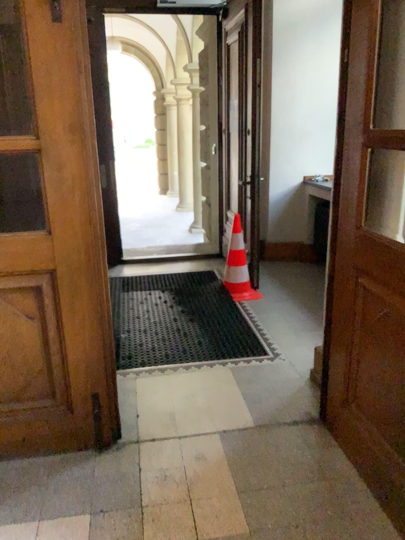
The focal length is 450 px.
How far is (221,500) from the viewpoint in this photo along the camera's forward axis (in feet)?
6.12

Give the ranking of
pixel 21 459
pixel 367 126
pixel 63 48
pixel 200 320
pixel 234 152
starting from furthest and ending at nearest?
pixel 234 152
pixel 200 320
pixel 21 459
pixel 367 126
pixel 63 48

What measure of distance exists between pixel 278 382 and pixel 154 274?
232 centimetres

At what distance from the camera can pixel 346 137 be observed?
6.21 ft

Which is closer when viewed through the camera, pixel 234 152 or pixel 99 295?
pixel 99 295

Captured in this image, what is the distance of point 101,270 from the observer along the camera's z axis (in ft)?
6.42

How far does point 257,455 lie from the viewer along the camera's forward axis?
2.10 metres

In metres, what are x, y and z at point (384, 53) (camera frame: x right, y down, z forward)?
(0.72, -0.83, 1.79)

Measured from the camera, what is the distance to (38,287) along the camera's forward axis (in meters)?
1.90

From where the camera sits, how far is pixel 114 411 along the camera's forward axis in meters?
2.14

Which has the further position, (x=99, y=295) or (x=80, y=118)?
(x=99, y=295)

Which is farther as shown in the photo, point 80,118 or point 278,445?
point 278,445

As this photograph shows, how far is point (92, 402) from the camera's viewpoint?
2098 millimetres

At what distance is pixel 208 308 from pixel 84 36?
8.34 ft

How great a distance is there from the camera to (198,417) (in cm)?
240

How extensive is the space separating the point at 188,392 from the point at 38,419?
873 mm

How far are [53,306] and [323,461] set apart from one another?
54.6 inches

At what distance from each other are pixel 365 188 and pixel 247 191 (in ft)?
7.35

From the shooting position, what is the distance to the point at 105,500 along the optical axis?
187 centimetres

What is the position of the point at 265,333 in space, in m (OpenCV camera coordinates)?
(0.47, 0.51, 3.35)

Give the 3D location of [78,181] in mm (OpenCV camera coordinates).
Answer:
(-488, -326, 1792)

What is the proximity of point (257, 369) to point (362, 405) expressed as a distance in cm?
102

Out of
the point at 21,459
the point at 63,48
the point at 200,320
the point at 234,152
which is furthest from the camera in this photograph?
the point at 234,152
